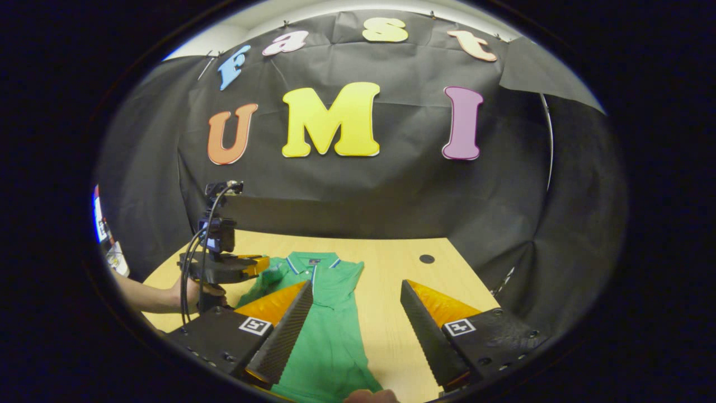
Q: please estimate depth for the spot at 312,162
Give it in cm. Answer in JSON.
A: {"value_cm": 59.1}
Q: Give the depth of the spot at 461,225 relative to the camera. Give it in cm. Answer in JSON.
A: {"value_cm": 65.4}
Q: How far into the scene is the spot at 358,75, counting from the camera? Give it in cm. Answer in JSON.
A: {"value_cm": 48.2}
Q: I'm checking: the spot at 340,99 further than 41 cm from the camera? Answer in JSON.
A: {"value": true}
